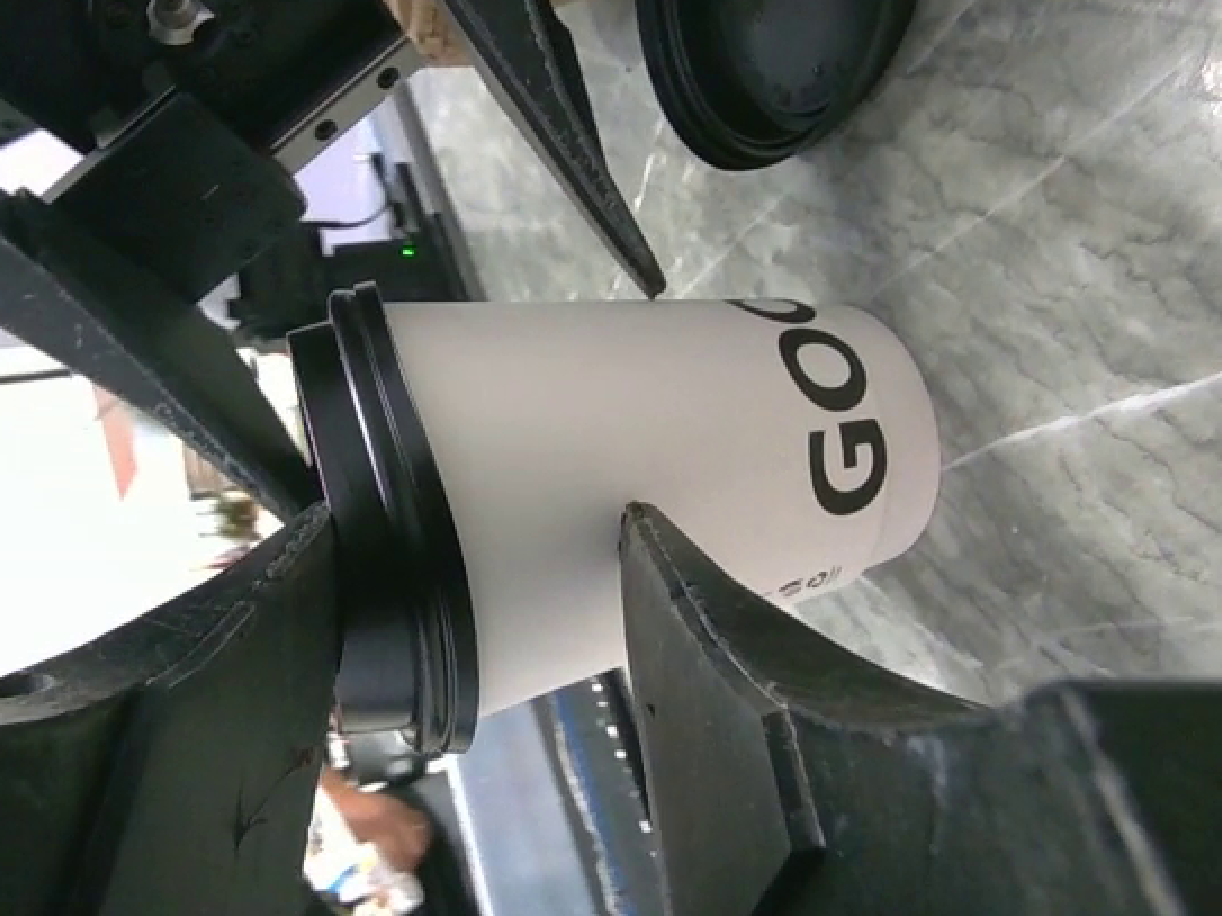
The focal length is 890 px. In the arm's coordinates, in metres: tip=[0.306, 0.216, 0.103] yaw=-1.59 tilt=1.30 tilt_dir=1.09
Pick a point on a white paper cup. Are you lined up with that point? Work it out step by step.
White paper cup: at (768, 421)
Where the gripper would land, going straight down: (767, 475)
Error right in the picture ≈ -0.002 m
Error up in the picture ≈ 0.010 m
Picture right, in the arm's axes = (cos(yaw), sin(yaw)) = (cos(-1.59), sin(-1.59)) = (-0.019, -1.000)
Picture up, in the arm's axes = (-sin(yaw), cos(yaw)) = (1.000, -0.019)
Move = error right · picture right + error up · picture up = -0.002 · (-0.019, -1.000) + 0.010 · (1.000, -0.019) = (0.010, 0.002) m
Target = tip + move = (0.306, 0.216) + (0.010, 0.002) = (0.316, 0.218) m
Length of the move = √(0.010² + 0.002²) = 0.010 m
Lined up (within 0.02 m)? 0.010 < 0.02, so yes
